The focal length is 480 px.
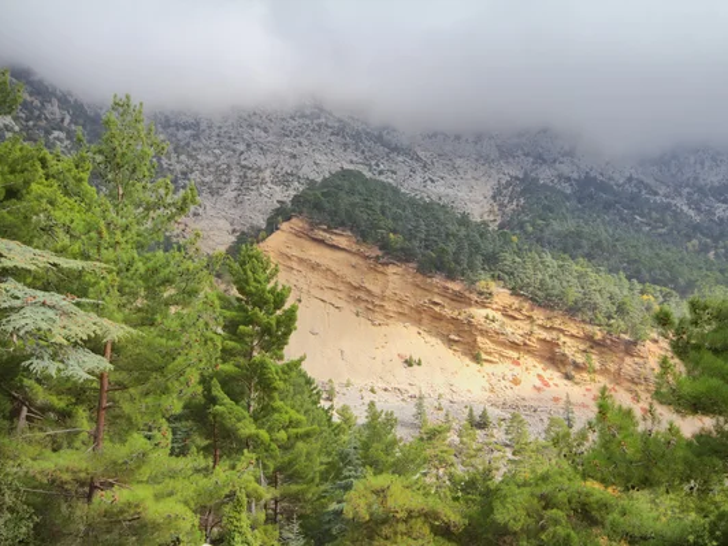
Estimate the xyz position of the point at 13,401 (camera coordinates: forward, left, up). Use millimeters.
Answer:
(8125, 5822, -2137)

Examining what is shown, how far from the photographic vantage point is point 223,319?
12431mm

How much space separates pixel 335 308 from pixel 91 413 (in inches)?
1960

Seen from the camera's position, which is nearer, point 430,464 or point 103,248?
point 103,248

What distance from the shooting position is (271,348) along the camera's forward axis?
42.1 feet

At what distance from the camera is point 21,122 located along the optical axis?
68.9 meters

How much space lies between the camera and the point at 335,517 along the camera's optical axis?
1495cm

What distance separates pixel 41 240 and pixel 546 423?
44905 millimetres

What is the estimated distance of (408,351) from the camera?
5604 centimetres

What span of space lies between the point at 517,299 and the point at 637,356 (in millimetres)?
14279

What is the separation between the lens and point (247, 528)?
9329 millimetres

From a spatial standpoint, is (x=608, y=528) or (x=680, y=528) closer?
(x=680, y=528)

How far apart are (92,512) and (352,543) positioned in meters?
7.81

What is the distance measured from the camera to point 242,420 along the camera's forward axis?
11.7 m

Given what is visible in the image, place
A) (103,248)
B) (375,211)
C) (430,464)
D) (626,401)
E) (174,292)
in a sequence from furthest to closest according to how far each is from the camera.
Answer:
(375,211) > (626,401) > (430,464) > (174,292) > (103,248)

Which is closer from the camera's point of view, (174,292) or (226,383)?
(174,292)

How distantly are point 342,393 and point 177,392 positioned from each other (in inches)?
1579

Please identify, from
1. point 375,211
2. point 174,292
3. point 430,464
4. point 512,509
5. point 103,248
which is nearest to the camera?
point 103,248

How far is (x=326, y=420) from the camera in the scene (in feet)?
74.5

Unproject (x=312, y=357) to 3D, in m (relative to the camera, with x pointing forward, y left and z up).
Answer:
(53.79, 5.68, -9.43)

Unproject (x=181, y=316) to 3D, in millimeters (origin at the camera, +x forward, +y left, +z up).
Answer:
(9115, 3418, -822)

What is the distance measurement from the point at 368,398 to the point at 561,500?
1484 inches

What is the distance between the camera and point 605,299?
57.6 metres
